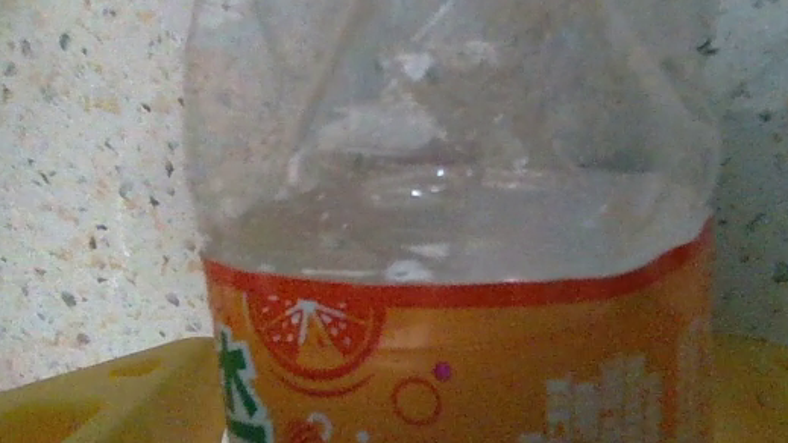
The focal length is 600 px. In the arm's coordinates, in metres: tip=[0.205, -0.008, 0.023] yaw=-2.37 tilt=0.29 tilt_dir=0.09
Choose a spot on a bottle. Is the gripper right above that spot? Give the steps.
Bottle: pixel (451, 128)
Going straight down, the gripper lands at: (478, 315)
Error right in the image ≈ -0.002 m
Error up in the image ≈ 0.037 m
Image right, in the arm's axes = (cos(yaw), sin(yaw)) = (cos(-2.37), sin(-2.37)) = (-0.717, -0.697)
Image up, in the arm's axes = (-sin(yaw), cos(yaw)) = (0.697, -0.717)
Move = error right × image right + error up × image up = -0.002 × (-0.717, -0.697) + 0.037 × (0.697, -0.717) = (0.027, -0.025) m
Goal = tip + move = (0.205, -0.008) + (0.027, -0.025) = (0.232, -0.033) m
Length of the move = √(0.027² + (-0.025)²) = 0.037 m
Lined up (within 0.02 m)? 0.037 ≥ 0.02, so no
